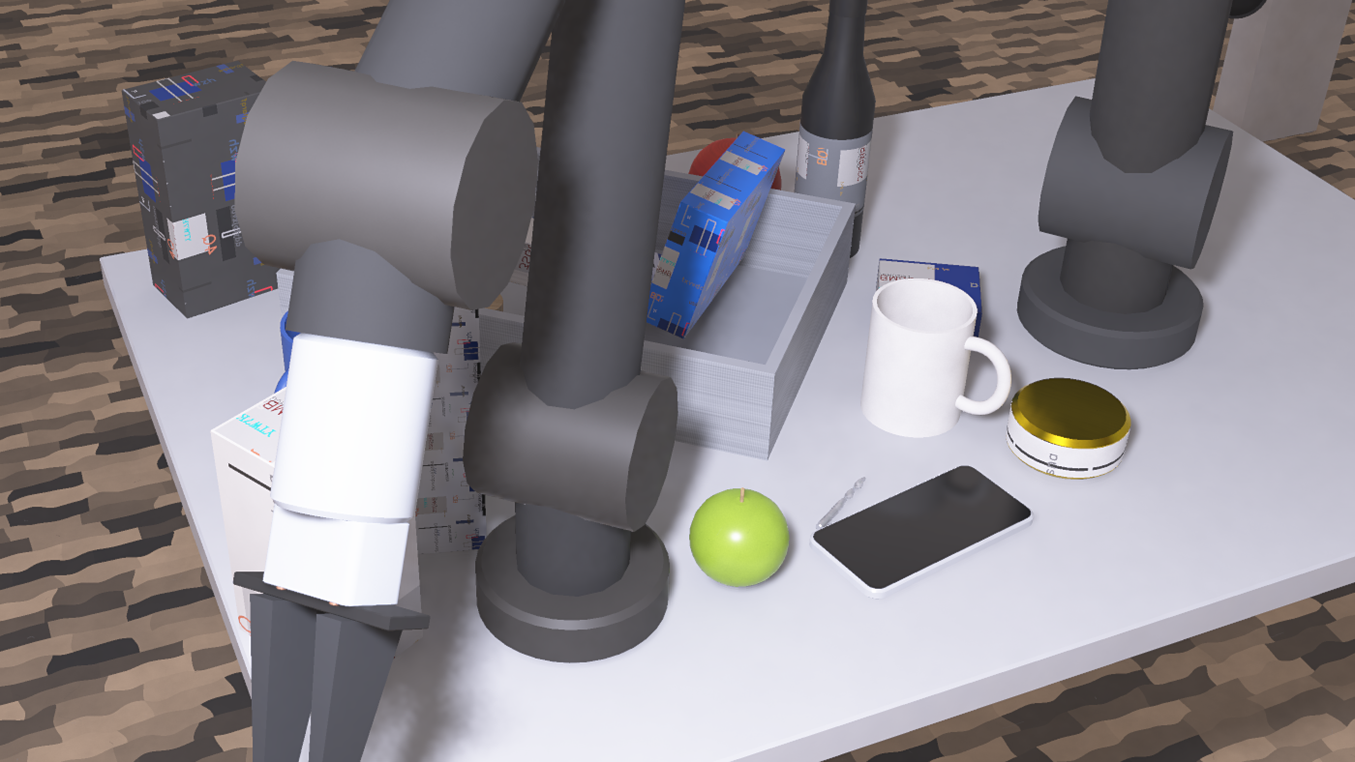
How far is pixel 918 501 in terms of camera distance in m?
1.168

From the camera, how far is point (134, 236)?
2694 mm

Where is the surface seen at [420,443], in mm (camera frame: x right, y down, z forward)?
(-112, 27, 741)

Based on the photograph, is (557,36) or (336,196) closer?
(336,196)

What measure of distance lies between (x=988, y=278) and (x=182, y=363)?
65.6 centimetres

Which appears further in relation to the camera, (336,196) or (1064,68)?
(1064,68)

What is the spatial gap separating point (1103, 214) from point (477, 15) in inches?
26.47

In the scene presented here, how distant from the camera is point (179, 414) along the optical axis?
48.56 inches

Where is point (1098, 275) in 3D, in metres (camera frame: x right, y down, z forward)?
(0.325, -0.082, 1.318)

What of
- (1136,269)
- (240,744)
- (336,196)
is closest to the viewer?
(336,196)

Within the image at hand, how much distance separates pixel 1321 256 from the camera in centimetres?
148.5

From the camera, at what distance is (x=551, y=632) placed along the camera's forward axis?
1.020m

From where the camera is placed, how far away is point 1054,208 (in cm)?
129.2

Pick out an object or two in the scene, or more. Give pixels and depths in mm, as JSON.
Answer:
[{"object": "phone", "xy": [920, 531], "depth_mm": 1142}]

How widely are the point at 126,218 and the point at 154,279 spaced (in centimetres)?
146.1

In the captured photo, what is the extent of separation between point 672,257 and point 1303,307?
556 millimetres

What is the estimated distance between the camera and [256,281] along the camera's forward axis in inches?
53.62

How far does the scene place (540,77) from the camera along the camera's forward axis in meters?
3.236
